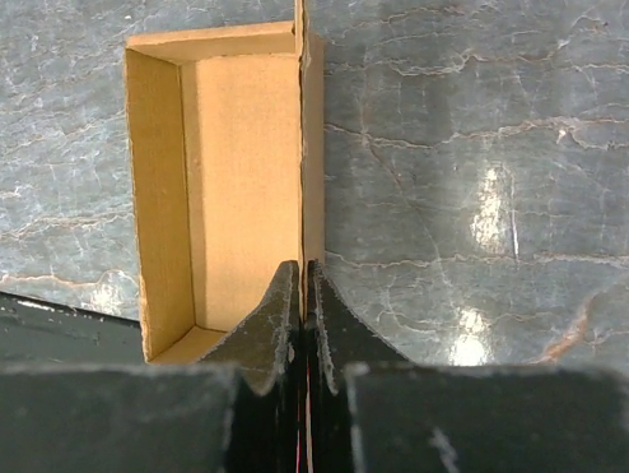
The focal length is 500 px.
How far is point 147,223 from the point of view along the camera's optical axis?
27.5 centimetres

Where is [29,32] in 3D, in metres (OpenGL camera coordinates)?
(-0.190, 0.136, -0.321)

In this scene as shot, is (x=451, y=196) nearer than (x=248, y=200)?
Yes

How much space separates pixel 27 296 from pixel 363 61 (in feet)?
0.94

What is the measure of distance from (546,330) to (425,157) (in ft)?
0.38

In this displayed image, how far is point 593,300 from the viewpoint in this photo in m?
0.27

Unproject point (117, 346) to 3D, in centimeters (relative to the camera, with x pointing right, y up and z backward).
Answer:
(-13.6, -7.6, -34.5)

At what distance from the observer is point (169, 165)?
0.947 feet

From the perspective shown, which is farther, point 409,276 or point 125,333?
point 125,333

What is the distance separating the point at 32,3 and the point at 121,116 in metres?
0.10

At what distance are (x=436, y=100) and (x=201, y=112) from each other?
13.6cm

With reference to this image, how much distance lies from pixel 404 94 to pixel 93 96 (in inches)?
7.86

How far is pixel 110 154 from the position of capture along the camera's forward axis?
322 millimetres

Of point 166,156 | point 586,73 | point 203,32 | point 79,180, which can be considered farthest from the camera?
point 79,180

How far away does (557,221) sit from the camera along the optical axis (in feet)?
0.87

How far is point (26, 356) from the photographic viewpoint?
1.202 feet

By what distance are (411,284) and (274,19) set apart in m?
0.17

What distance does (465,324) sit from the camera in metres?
0.29

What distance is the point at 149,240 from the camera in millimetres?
278

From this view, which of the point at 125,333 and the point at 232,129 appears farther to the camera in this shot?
the point at 125,333

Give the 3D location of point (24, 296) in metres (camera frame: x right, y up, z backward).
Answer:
(-0.211, -0.043, -0.359)

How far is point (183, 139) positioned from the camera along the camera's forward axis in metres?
0.30

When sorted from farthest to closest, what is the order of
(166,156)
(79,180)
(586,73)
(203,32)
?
(79,180)
(166,156)
(586,73)
(203,32)
